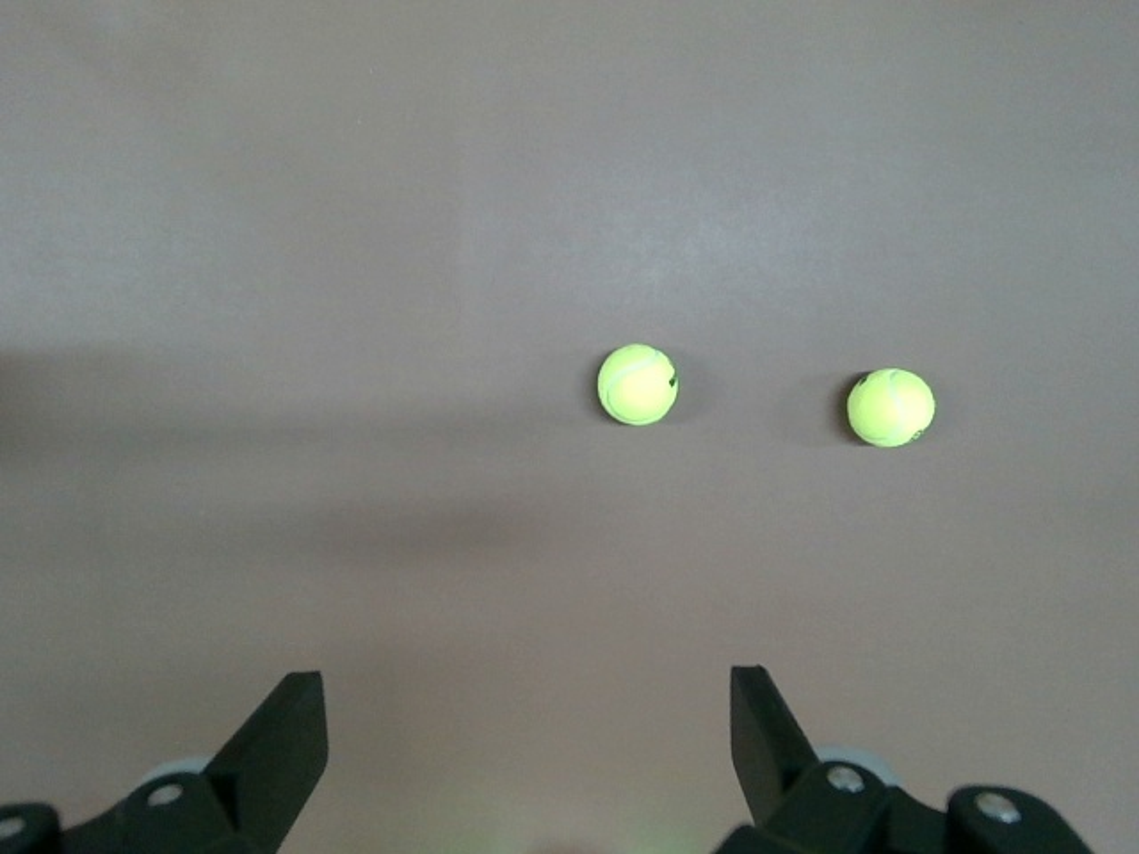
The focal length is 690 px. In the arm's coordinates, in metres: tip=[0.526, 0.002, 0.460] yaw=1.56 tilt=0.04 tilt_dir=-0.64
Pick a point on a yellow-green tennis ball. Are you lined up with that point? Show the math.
Yellow-green tennis ball: pixel (638, 383)
Where the gripper would land: (568, 421)
Offset right in the image ≈ 0.058 m
Offset up in the image ≈ 0.038 m
Image right, in the arm's axes = (cos(yaw), sin(yaw)) = (cos(1.56), sin(1.56)) = (0.011, 1.000)
Image up, in the arm's axes = (-sin(yaw), cos(yaw)) = (-1.000, 0.011)
Move = offset right * image right + offset up * image up = 0.058 * (0.011, 1.000) + 0.038 * (-1.000, 0.011) = (-0.037, 0.058) m
New position = tip + move = (0.526, 0.002) + (-0.037, 0.058) = (0.489, 0.060) m
Distance to move = sqrt((-0.037)^2 + 0.058^2) = 0.069 m
Lined up (within 0.02 m)? 0.069 >= 0.02, so no
